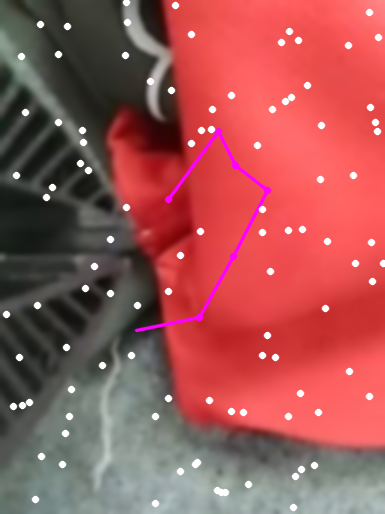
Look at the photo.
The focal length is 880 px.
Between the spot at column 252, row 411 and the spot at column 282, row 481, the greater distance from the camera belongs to the spot at column 282, row 481.
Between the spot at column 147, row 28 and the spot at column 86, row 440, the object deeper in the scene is the spot at column 86, row 440.
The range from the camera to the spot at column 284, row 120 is 12.5 centimetres.
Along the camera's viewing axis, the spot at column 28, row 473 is 18.5 centimetres out.
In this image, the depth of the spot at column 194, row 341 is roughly 17.2 centimetres.
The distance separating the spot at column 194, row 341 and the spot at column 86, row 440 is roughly 3.8 centimetres.
